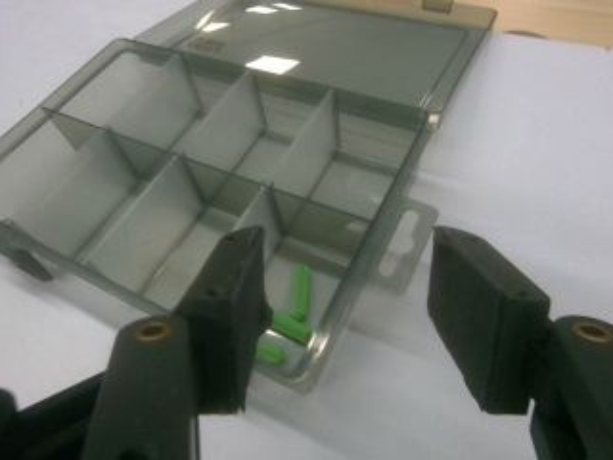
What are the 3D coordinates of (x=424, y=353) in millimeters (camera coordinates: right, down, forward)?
(49, 51, 171)

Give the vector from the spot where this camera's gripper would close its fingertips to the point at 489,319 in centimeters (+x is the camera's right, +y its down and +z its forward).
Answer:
(2.2, 0.7, -4.0)

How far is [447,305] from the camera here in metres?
0.088

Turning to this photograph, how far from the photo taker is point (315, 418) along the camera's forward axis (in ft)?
0.537

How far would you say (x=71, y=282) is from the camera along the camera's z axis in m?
0.211

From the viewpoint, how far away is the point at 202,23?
0.323 meters

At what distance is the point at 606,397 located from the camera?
0.052 m

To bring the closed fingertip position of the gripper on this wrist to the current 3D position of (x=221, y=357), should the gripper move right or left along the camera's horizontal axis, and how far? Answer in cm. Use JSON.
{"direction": "left", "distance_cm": 2.5}

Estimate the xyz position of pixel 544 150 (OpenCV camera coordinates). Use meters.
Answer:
(0.127, -0.042, 0.219)

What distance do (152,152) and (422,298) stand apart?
0.474ft

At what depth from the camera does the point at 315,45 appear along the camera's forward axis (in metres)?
0.289

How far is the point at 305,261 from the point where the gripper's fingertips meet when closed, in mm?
88

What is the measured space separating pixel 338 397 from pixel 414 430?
0.103 ft

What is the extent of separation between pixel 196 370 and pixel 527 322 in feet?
0.186

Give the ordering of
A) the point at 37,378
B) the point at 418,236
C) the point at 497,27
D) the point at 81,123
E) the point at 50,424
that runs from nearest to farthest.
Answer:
the point at 50,424, the point at 418,236, the point at 37,378, the point at 81,123, the point at 497,27

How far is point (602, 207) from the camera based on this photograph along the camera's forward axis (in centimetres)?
19.7

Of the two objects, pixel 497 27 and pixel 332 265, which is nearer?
pixel 332 265

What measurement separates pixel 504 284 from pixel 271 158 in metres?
0.183

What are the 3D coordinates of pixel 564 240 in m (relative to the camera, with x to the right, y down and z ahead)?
(0.120, 0.005, 0.190)

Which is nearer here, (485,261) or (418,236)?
(485,261)

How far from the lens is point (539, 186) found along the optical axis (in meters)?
0.207

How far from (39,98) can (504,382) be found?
34.3cm

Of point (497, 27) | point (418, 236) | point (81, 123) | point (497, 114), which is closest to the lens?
point (418, 236)

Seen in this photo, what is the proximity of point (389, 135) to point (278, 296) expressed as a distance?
11.1cm

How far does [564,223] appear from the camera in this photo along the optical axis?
195 millimetres

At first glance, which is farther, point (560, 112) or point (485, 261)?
point (560, 112)

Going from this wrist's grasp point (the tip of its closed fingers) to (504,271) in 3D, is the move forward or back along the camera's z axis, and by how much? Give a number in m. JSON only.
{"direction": "back", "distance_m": 0.036}
